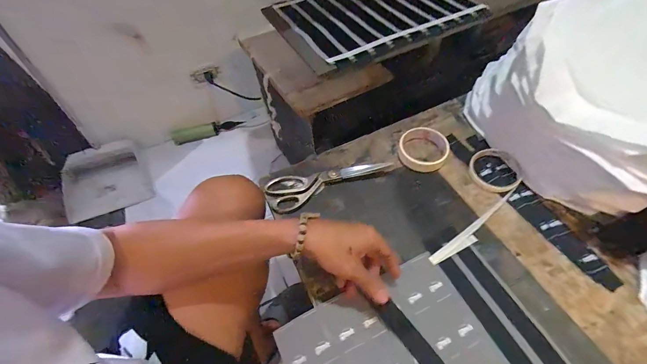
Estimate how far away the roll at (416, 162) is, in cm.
56.8
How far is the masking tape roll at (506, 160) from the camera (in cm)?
52.9
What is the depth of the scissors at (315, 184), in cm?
53.5
